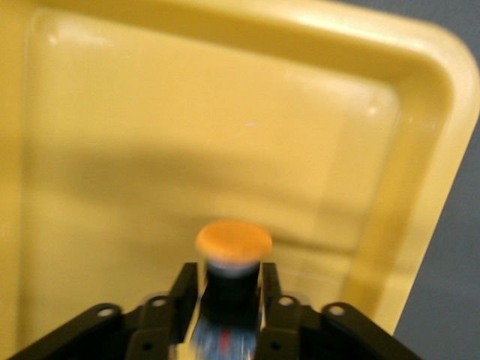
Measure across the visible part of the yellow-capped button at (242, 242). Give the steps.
Real size ≈ 3.9 cm
Edges: (196, 239), (271, 245)
Size in pixels = √((271 − 196)² + (245 − 239)²) = 75 px
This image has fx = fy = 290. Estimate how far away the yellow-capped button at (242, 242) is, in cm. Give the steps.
Depth = focal length × real size ÷ size in pixels = 290 × 3.9 ÷ 75 = 15.1 cm
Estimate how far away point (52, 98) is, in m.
0.171
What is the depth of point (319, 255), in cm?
18.6
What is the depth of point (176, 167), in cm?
17.7
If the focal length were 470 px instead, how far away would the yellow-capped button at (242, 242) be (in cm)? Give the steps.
Depth = focal length × real size ÷ size in pixels = 470 × 3.9 ÷ 75 = 24.4 cm
